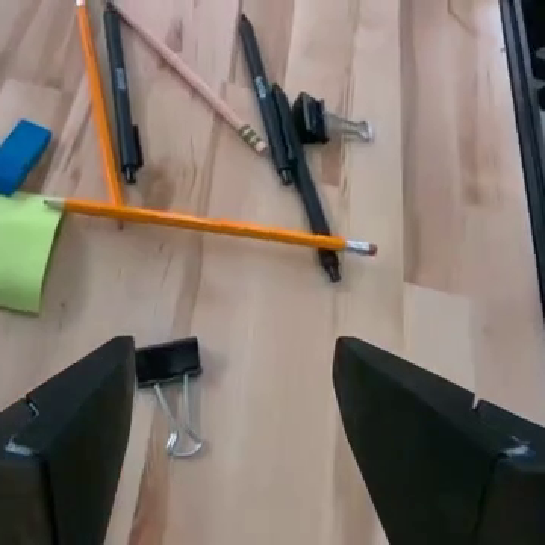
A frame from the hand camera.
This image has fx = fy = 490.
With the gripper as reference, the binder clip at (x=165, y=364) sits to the left.
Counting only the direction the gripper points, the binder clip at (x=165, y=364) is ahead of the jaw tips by 4.7 inches.
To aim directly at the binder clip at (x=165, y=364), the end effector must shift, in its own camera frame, down.
